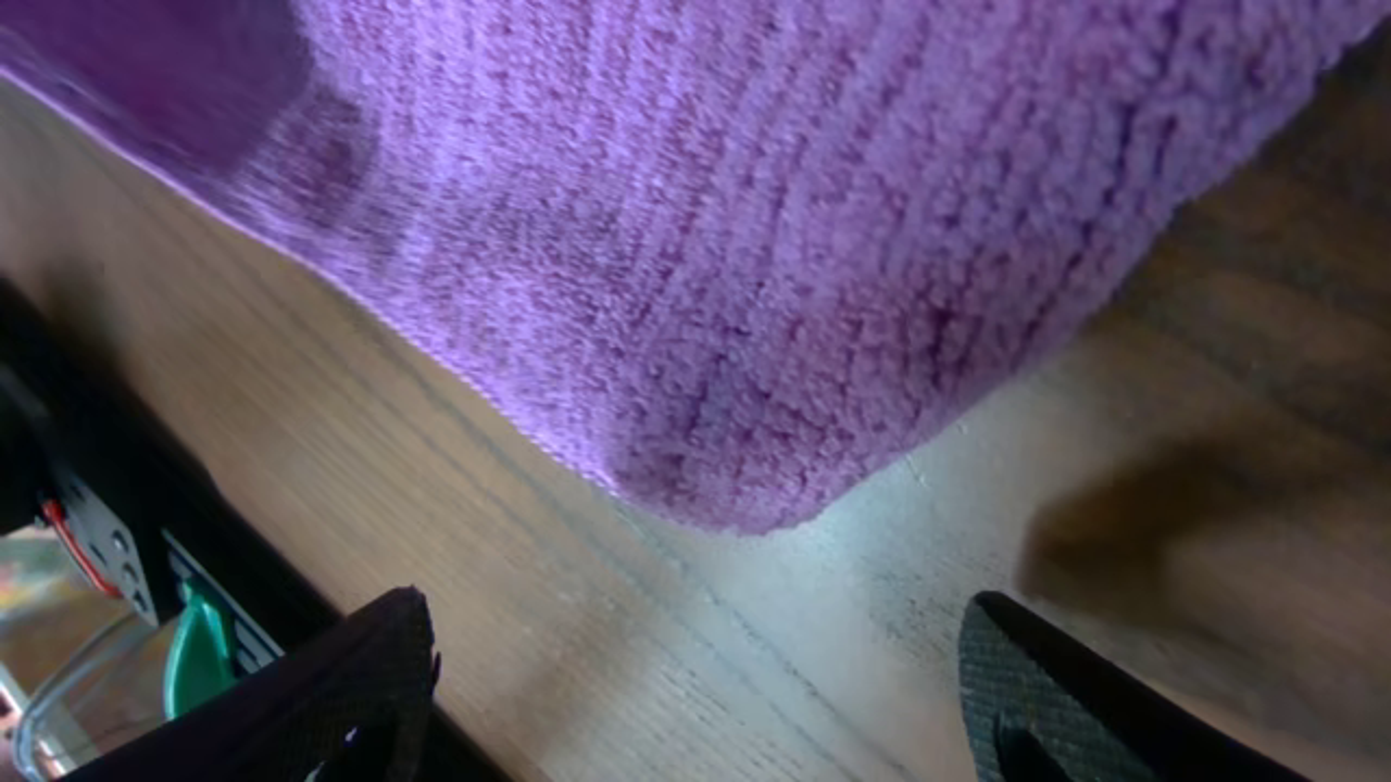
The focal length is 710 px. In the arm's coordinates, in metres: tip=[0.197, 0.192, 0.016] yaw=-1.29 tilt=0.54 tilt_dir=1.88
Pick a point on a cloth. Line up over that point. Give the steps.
Cloth: pixel (731, 220)
Spot straight below the gripper: (786, 525)
Error right in the picture ≈ -0.008 m
Error up in the picture ≈ 0.052 m
Picture right, in the arm's axes = (cos(yaw), sin(yaw)) = (cos(-1.29), sin(-1.29)) = (0.277, -0.961)
Picture up, in the arm's axes = (-sin(yaw), cos(yaw)) = (0.961, 0.277)
Move = error right · picture right + error up · picture up = -0.008 · (0.277, -0.961) + 0.052 · (0.961, 0.277) = (0.048, 0.022) m
New position = tip + move = (0.197, 0.192) + (0.048, 0.022) = (0.245, 0.214) m
Length of the move = √(0.048² + 0.022²) = 0.053 m
Lined up before moving (within 0.02 m)? 0.053 ≥ 0.02, so no
